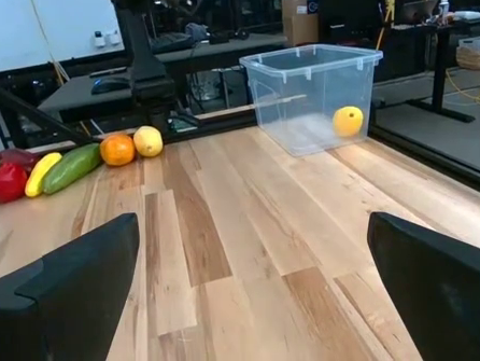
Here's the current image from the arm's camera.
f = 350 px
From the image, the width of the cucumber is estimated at 49 mm.
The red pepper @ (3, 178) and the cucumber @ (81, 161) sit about 125 mm from each other.
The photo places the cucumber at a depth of 636 mm.
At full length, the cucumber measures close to 124 mm.
